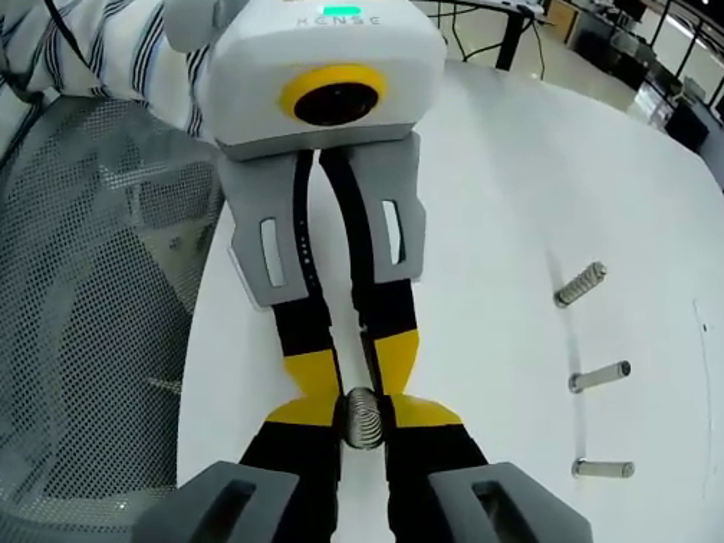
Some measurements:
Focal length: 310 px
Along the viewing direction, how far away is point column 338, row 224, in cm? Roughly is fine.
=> 25
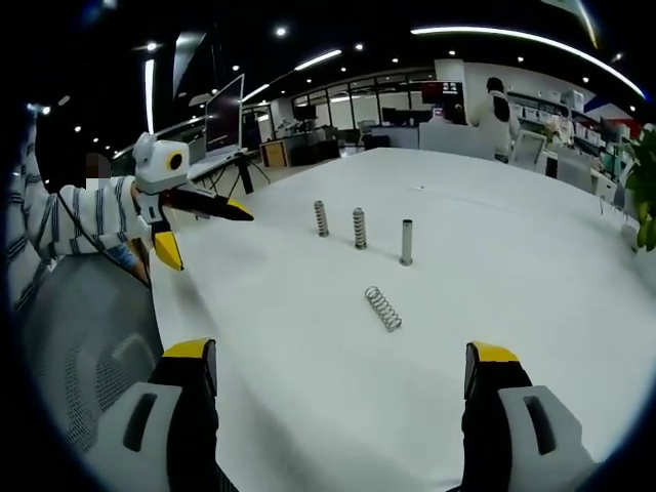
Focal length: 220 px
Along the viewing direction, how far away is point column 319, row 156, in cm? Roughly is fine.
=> 482
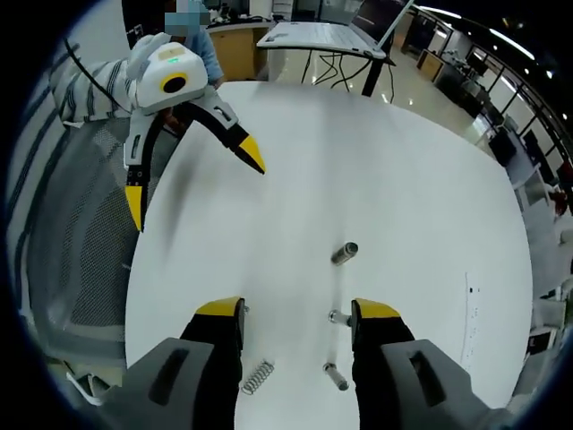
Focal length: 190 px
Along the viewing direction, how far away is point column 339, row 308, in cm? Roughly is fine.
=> 21
